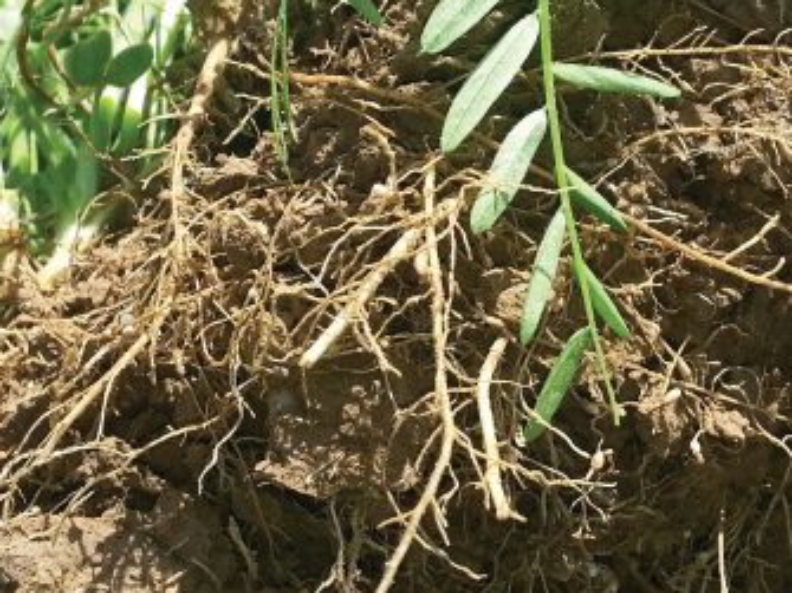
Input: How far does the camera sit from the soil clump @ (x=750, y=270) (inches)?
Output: 13.2 in
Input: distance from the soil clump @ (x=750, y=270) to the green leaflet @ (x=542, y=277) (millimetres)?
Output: 31 mm
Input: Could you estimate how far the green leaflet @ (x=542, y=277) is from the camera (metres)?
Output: 0.320 m
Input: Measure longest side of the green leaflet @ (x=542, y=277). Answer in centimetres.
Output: 1.7 cm
